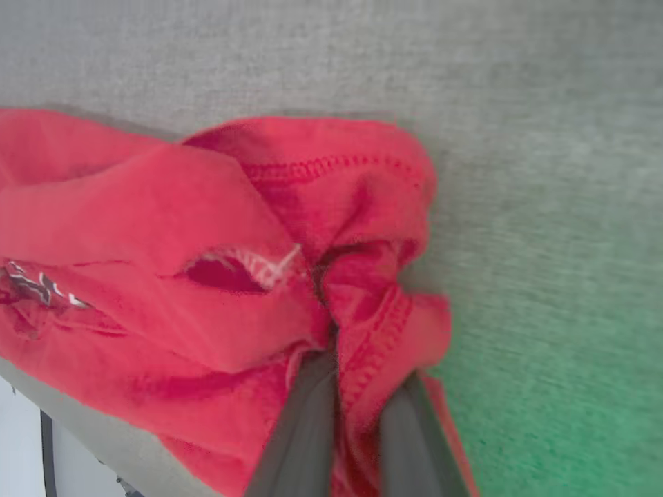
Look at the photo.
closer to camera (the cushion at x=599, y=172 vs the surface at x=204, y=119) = cushion at x=599, y=172
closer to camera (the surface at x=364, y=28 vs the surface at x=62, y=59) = surface at x=364, y=28
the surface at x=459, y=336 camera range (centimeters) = 9
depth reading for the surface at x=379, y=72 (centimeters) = 9
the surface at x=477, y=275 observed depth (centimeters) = 9
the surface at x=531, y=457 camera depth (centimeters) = 8
